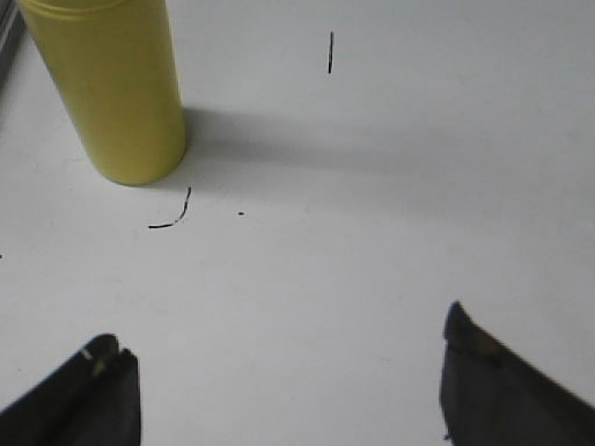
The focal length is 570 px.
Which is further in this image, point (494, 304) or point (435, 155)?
point (435, 155)

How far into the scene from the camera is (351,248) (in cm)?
35.2

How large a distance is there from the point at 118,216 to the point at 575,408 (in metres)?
0.30

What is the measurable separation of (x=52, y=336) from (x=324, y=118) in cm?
21.9

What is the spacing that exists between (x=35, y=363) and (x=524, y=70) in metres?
0.38

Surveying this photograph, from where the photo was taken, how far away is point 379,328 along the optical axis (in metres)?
0.33

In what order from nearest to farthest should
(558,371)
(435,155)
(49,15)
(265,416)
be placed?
(49,15) → (265,416) → (558,371) → (435,155)

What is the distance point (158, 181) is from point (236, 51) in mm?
119

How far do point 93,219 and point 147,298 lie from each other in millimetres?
62

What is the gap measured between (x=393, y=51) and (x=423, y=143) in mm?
80

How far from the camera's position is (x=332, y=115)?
0.39 m

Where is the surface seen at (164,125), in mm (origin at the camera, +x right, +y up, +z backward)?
(-75, 55, -321)

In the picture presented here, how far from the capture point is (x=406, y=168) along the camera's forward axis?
381 mm

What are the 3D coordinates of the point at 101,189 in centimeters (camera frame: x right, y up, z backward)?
(-12.3, 2.1, -35.4)

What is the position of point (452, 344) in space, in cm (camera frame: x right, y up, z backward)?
(2.9, -2.3, -11.0)

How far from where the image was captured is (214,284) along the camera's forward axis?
33.5cm

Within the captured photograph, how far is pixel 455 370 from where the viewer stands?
109 mm

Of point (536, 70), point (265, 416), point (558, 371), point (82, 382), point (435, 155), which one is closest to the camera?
point (82, 382)

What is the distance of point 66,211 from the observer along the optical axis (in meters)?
0.34

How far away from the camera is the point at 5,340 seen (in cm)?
30.9

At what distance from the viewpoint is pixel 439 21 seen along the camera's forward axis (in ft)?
1.44

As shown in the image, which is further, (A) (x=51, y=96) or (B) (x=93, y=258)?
(A) (x=51, y=96)
